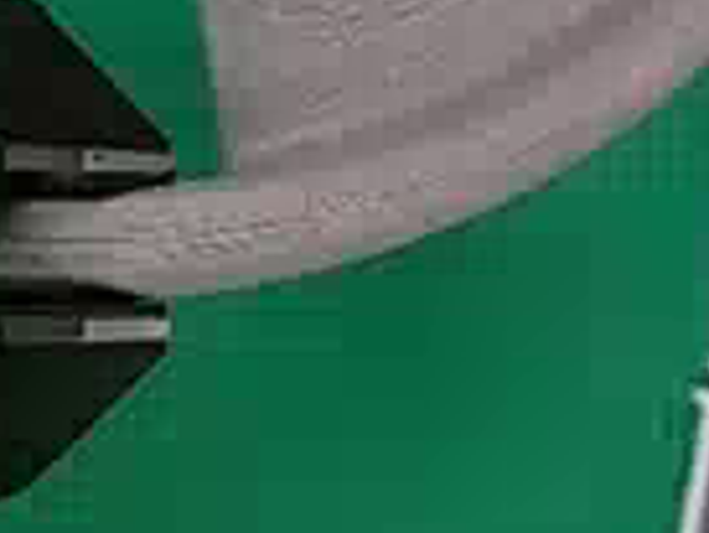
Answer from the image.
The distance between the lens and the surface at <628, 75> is 15 cm.
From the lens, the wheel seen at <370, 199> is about 15 cm away.
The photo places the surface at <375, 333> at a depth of 43 cm.
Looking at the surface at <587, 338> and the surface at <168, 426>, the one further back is the surface at <587, 338>.
